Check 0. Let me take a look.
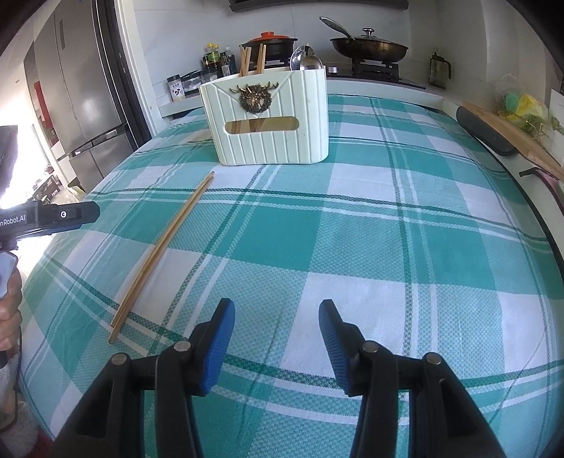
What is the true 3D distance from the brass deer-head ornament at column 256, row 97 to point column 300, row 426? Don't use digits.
thirty centimetres
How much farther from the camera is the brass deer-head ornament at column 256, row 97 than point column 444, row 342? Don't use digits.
twelve centimetres
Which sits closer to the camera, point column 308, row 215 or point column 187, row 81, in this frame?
point column 308, row 215
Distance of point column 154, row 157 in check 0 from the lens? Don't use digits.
forty-one centimetres
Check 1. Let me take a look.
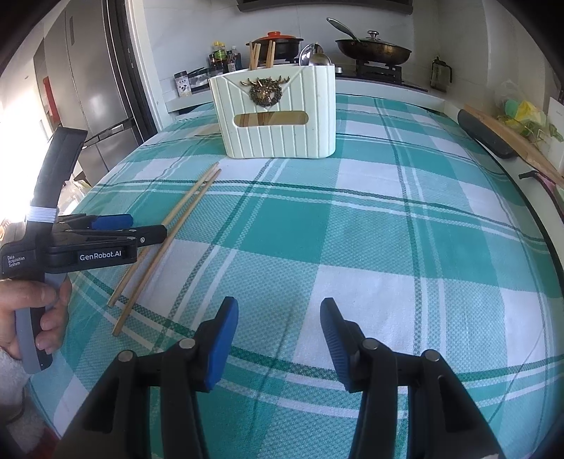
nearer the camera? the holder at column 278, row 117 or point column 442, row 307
point column 442, row 307
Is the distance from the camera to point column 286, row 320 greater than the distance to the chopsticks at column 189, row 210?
no
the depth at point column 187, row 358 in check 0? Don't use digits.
seven centimetres
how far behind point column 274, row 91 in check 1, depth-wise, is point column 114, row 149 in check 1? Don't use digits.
sixty-two centimetres
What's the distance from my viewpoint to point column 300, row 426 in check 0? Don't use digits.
nine centimetres
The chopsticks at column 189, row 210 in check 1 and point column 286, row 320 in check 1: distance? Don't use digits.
sixteen centimetres
